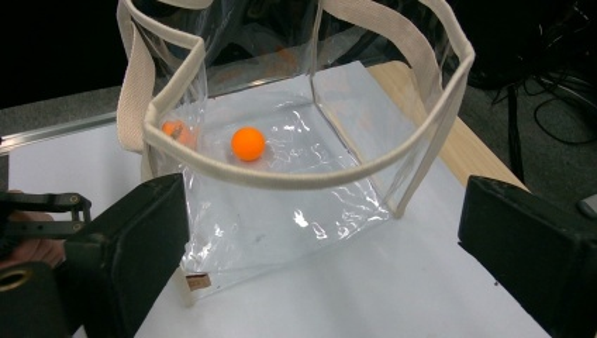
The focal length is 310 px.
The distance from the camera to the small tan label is 25.9 cm.
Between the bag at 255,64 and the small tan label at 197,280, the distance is 25.3 cm.
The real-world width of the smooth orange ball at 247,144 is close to 4.0 cm.
